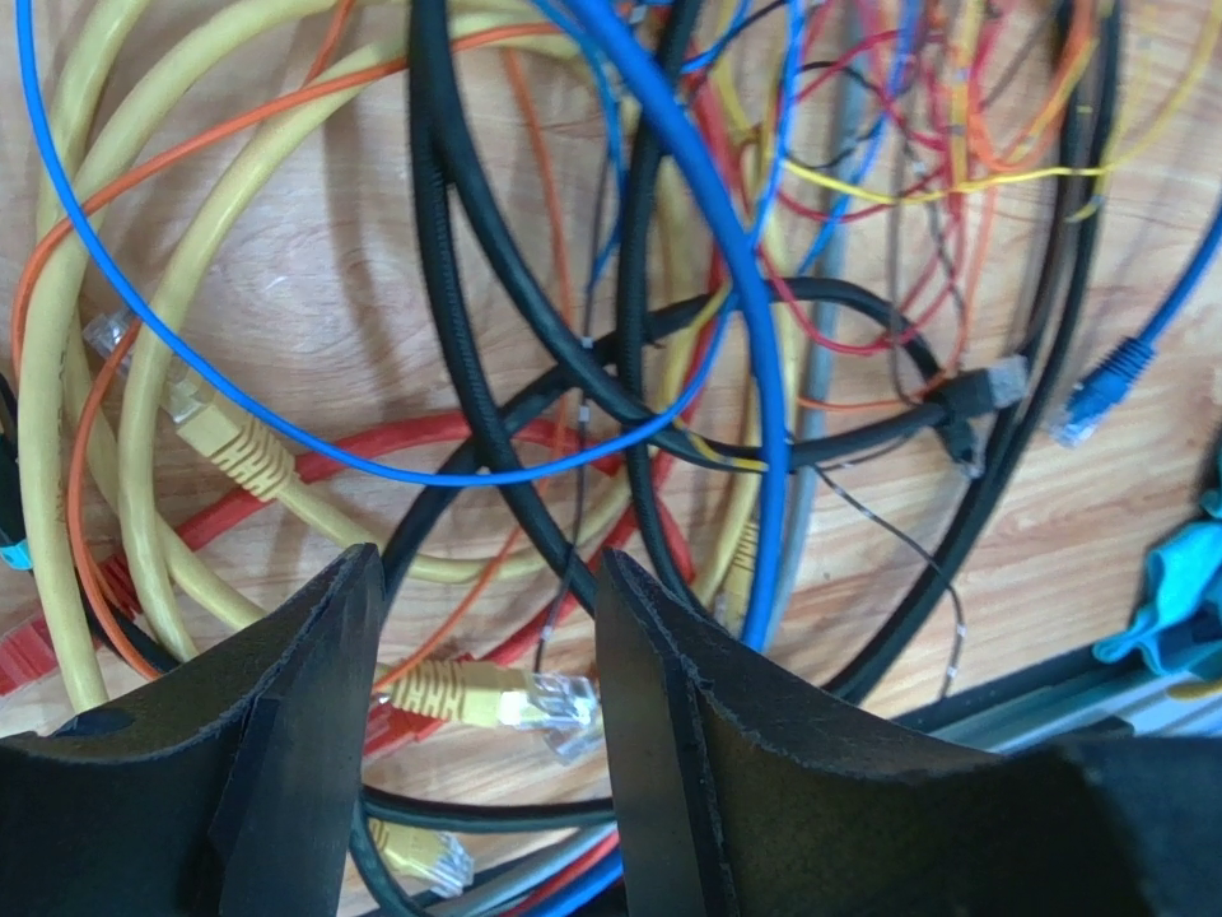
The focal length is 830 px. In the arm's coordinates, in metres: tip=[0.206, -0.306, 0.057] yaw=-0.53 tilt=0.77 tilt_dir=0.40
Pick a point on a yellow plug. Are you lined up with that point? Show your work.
Yellow plug: pixel (505, 696)
Going straight down, the gripper lands at: (423, 527)
Error right in the picture ≈ 0.013 m
Error up in the picture ≈ -0.035 m
Picture right, in the arm's axes = (cos(yaw), sin(yaw)) = (cos(-0.53), sin(-0.53)) = (0.863, -0.506)
Picture up, in the arm's axes = (-sin(yaw), cos(yaw)) = (0.506, 0.863)
Move = error right * picture right + error up * picture up = 0.013 * (0.863, -0.506) + (-0.035) * (0.506, 0.863) = (-0.006, -0.037) m
Goal = tip + move = (0.206, -0.306) + (-0.006, -0.037) = (0.200, -0.343) m
Distance to move = sqrt((-0.006)^2 + (-0.037)^2) = 0.037 m
Lined up (within 0.02 m)? 0.037 >= 0.02, so no
